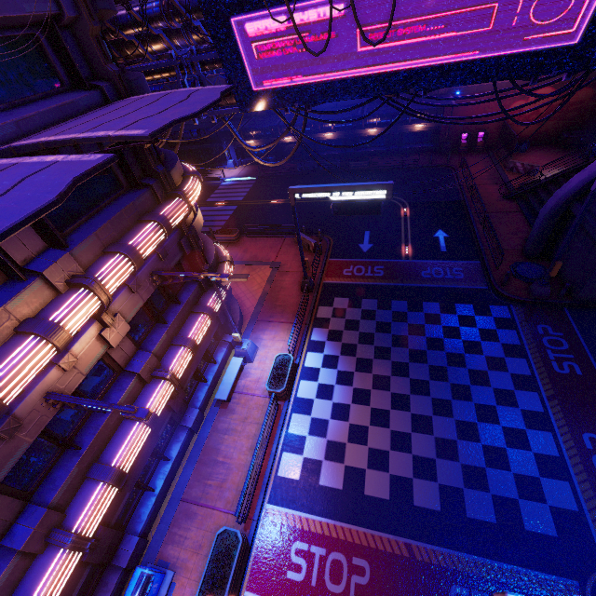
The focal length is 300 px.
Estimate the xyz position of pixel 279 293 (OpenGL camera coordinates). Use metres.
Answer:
(-1.27, 0.29, -20.77)

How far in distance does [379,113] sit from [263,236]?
1665cm

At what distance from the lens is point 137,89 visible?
10242mm

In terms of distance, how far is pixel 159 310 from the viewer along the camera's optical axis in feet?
41.7

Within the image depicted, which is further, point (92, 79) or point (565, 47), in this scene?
point (565, 47)

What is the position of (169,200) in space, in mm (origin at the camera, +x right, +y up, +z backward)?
(-4964, 3745, -11469)

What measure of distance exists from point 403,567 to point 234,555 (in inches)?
229

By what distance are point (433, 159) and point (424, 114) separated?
21.5m

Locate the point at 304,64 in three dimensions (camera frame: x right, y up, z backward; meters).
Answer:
(0.25, 9.60, -12.27)

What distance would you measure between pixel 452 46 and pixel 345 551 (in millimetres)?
18759

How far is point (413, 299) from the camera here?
739 inches

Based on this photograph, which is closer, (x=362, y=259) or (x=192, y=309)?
(x=192, y=309)

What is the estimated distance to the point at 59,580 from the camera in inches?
299

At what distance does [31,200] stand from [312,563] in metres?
13.2

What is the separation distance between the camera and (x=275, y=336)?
59.3ft

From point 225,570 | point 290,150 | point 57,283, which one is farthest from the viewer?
point 290,150

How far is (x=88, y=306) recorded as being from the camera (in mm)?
7988

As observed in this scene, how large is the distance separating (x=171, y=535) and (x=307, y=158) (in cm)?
3795

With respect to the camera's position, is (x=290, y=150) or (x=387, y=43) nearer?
(x=387, y=43)

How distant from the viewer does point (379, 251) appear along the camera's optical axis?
22734mm

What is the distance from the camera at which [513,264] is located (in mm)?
19312

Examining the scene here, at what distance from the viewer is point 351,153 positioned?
36.1m

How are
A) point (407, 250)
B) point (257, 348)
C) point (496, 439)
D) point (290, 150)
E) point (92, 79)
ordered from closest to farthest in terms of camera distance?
1. point (92, 79)
2. point (496, 439)
3. point (257, 348)
4. point (407, 250)
5. point (290, 150)
